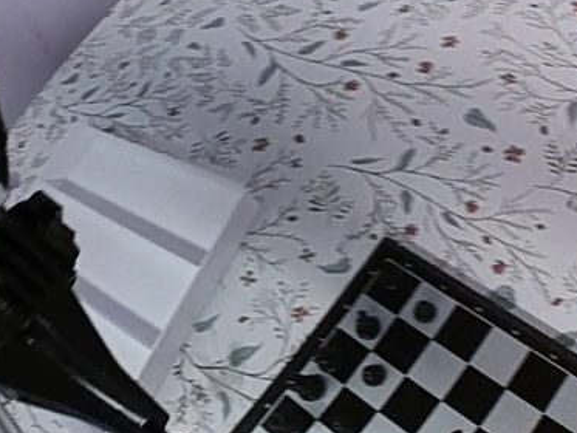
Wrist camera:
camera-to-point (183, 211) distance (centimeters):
50.2
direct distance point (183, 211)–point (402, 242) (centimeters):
21.3
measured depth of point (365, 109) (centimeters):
48.2
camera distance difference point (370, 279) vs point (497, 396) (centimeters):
7.0
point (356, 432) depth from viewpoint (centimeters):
34.7
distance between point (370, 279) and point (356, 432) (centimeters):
11.5
